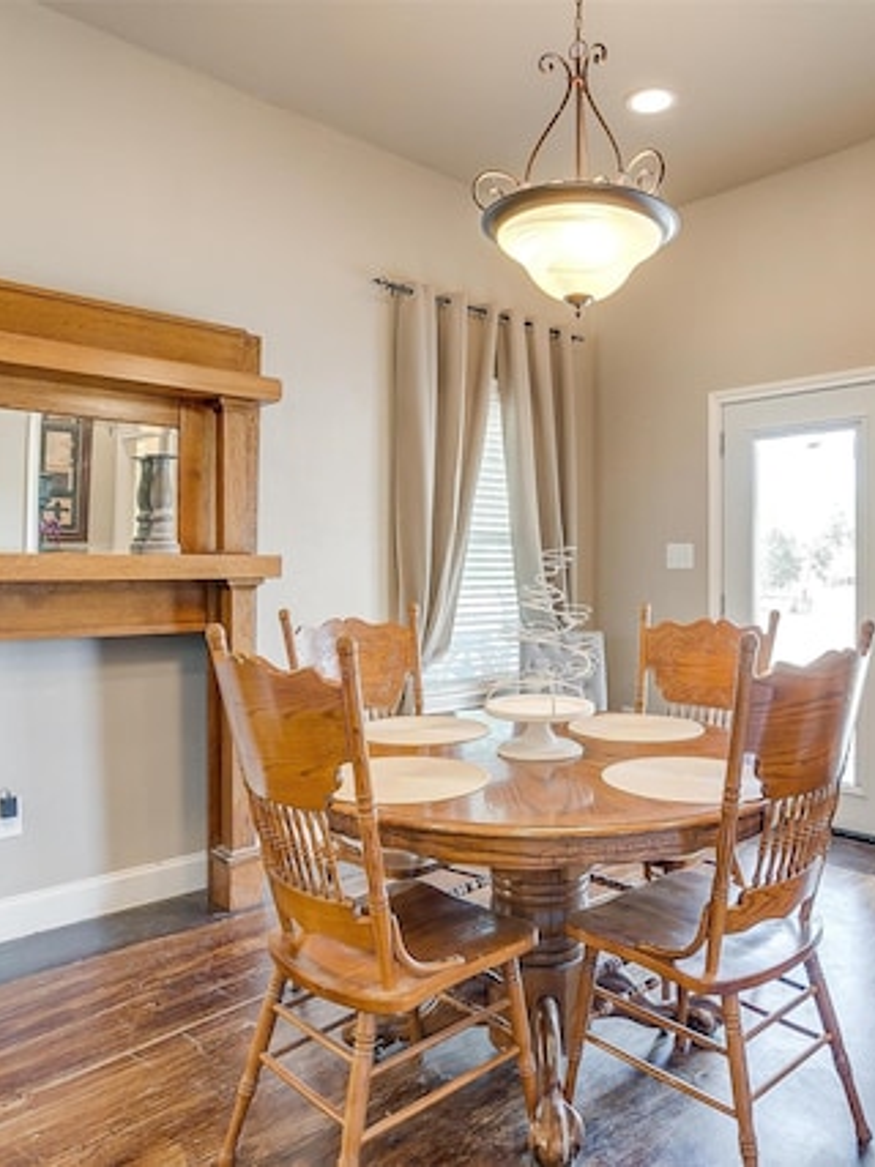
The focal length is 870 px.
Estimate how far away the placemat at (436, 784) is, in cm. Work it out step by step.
Edge pixels: (370, 781), (489, 777)
Actual span ≈ 25.8 cm
Span in pixels = √((489 - 370)² + (781 - 777)²) = 119 px
Depth = focal length · actual span / span in pixels = 870 · 25.8 / 119 = 188.6 cm
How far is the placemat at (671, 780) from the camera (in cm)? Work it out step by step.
Edge pixels: (600, 776), (760, 784)
Actual span ≈ 34.7 cm
Span in pixels = √((760 - 600)² + (784 - 776)²) = 160 px
Depth = focal length · actual span / span in pixels = 870 · 34.7 / 160 = 188.7 cm
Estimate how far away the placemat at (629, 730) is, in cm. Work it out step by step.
Edge pixels: (569, 727), (705, 727)
Actual span ≈ 38.1 cm
Span in pixels = 705 - 569 = 136 px
Depth = focal length · actual span / span in pixels = 870 · 38.1 / 136 = 243.7 cm
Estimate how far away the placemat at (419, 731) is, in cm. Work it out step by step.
Edge pixels: (365, 731), (489, 731)
Actual span ≈ 33.9 cm
Span in pixels = 489 - 365 = 124 px
Depth = focal length · actual span / span in pixels = 870 · 33.9 / 124 = 237.8 cm
